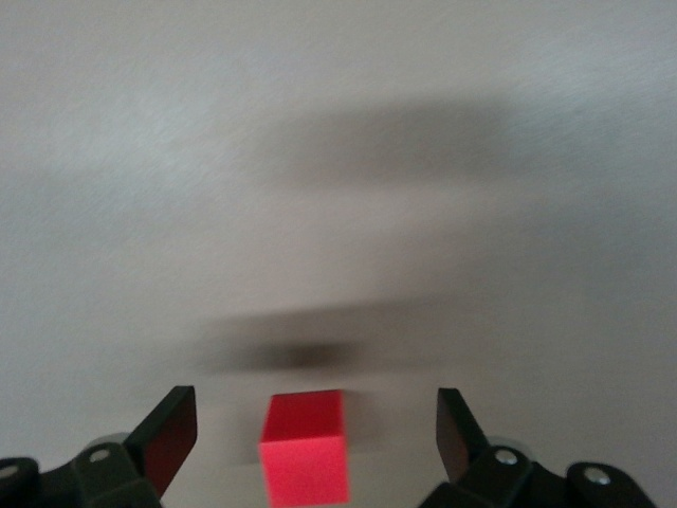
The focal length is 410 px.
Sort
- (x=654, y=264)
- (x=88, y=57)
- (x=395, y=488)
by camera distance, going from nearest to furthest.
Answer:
(x=88, y=57) → (x=654, y=264) → (x=395, y=488)

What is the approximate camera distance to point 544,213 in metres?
0.18

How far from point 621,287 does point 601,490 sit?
0.12m

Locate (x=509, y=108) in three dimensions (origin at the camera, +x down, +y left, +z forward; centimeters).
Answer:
(-6.1, -6.9, 16.7)

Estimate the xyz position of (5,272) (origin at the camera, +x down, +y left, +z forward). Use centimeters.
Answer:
(0.6, 15.4, 18.6)

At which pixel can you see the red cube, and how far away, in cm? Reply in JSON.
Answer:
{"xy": [306, 448], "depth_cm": 16.5}

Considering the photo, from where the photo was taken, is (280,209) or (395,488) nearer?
(280,209)

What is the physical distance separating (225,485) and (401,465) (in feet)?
0.31

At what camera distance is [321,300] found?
7.44 inches

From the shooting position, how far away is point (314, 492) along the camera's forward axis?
17.0 cm

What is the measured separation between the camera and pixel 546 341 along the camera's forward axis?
0.635 ft

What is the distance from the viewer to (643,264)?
7.23 inches

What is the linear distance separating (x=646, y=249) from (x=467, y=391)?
0.10m

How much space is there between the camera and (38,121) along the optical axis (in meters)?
0.17

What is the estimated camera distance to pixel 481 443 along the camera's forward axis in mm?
115

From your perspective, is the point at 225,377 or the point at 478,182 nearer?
the point at 478,182

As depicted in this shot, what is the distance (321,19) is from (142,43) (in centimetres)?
7.2

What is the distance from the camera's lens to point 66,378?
200 millimetres
